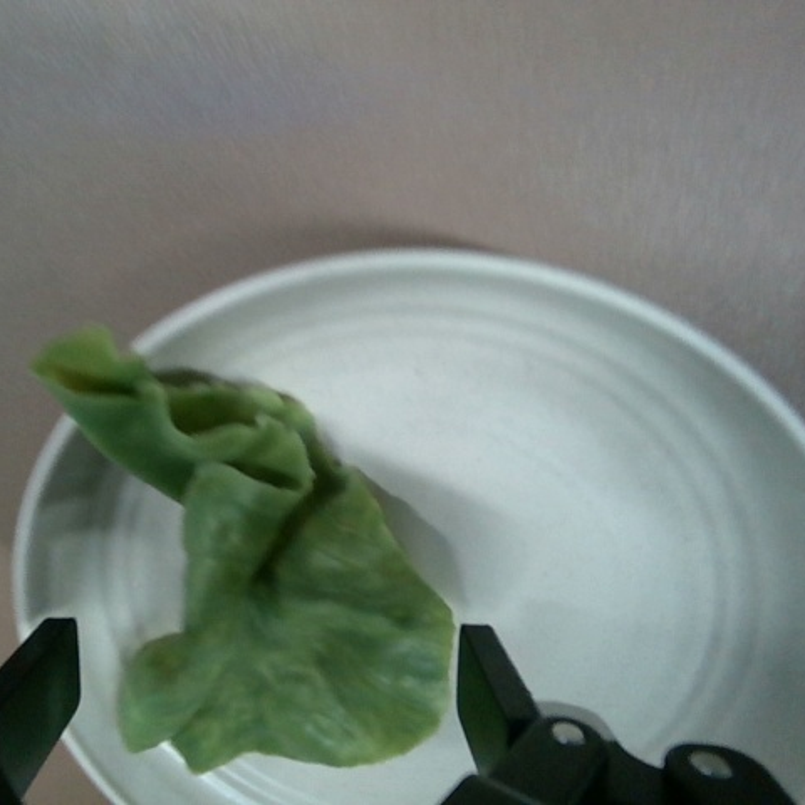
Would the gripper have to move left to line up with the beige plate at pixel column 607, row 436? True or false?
false
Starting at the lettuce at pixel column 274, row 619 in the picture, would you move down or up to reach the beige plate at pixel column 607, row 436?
up
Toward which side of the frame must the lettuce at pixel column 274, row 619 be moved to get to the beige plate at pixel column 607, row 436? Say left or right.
right
